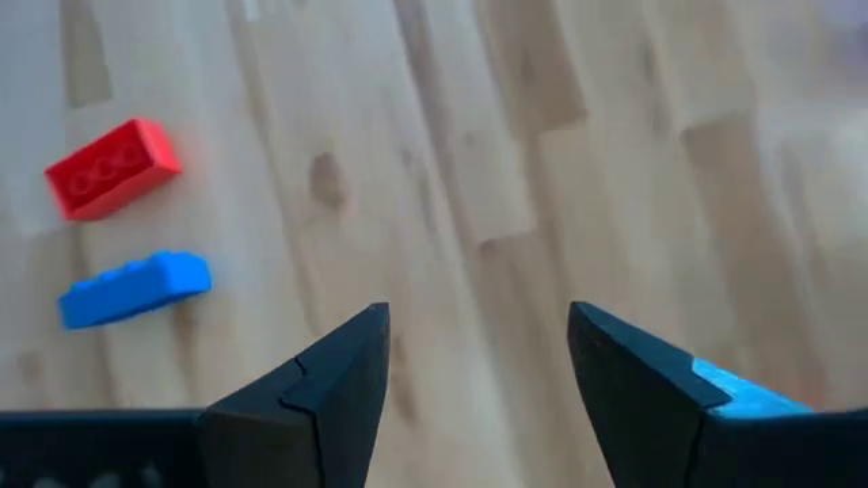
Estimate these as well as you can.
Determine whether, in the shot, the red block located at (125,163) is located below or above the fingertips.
above
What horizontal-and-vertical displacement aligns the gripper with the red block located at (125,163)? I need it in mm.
left 187 millimeters and up 14 millimeters
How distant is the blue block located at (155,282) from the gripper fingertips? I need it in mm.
approx. 196 millimeters
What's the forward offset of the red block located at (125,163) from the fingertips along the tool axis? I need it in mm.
approx. 146 millimeters
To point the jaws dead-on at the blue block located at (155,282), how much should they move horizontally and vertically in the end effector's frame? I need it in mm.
left 159 millimeters and down 41 millimeters
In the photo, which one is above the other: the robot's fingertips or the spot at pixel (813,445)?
the robot's fingertips
